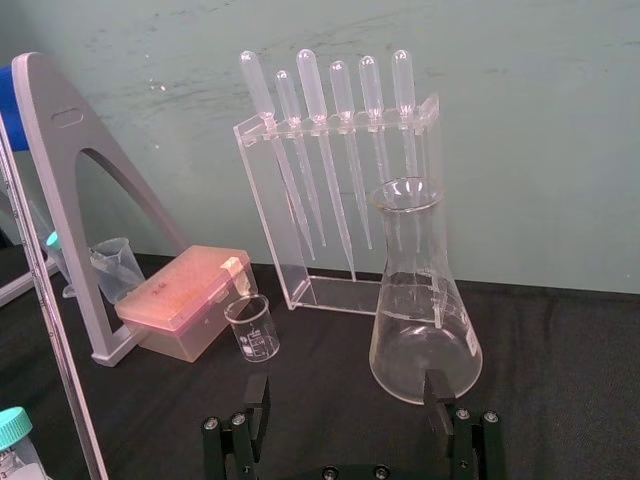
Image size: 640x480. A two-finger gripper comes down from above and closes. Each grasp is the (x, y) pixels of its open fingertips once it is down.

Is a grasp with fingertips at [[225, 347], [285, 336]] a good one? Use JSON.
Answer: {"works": true}

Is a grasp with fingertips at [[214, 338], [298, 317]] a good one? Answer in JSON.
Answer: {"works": true}

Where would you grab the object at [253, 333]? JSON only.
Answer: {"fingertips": [[217, 344], [294, 320]]}

